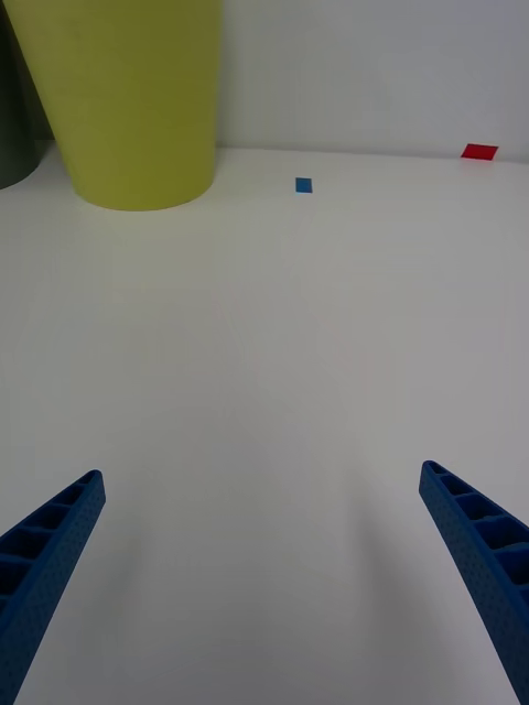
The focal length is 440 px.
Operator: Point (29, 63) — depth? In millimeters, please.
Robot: 385 mm
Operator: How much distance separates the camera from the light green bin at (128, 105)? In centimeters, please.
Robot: 38.2 cm
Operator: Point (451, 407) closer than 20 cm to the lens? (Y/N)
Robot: N
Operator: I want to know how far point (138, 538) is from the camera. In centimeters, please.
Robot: 22.1 cm
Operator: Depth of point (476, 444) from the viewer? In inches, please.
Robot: 10.0 in
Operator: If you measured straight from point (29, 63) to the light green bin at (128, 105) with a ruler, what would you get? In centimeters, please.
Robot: 9.9 cm
